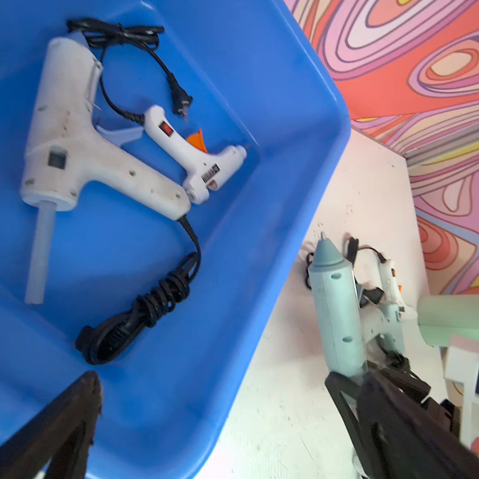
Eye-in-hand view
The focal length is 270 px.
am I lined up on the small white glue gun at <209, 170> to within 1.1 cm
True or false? False
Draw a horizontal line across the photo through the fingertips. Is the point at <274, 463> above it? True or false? False.
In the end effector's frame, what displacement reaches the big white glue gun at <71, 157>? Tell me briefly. Should be 13 cm to the left, 4 cm up and 16 cm forward.
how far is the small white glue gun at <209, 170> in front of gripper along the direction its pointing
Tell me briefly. Around 25 cm forward.
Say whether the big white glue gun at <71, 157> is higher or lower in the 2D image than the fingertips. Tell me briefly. In the 2D image, the big white glue gun at <71, 157> appears higher than the fingertips.
